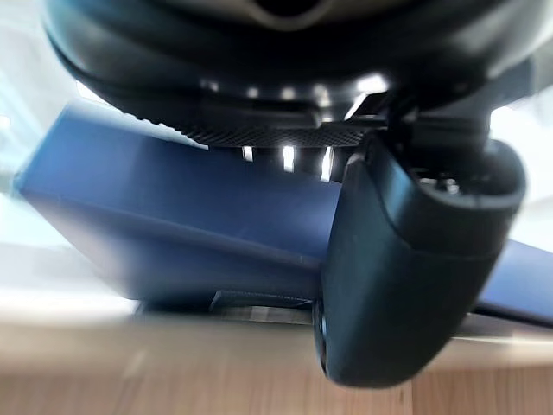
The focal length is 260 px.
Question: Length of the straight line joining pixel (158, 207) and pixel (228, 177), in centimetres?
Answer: 2.5 centimetres

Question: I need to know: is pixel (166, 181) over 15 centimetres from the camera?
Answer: no

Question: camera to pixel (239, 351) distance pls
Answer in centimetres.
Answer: 12.9 centimetres

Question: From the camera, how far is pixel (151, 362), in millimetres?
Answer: 132 millimetres

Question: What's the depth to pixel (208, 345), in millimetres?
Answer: 128 millimetres

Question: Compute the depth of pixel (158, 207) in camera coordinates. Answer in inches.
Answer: 3.3 inches

